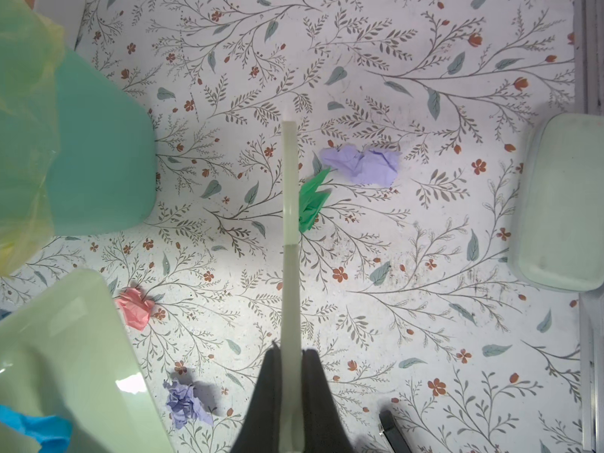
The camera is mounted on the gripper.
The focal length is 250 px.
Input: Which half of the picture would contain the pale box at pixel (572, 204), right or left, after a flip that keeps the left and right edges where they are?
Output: Right.
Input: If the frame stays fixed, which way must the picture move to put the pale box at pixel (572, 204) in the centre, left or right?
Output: Left.
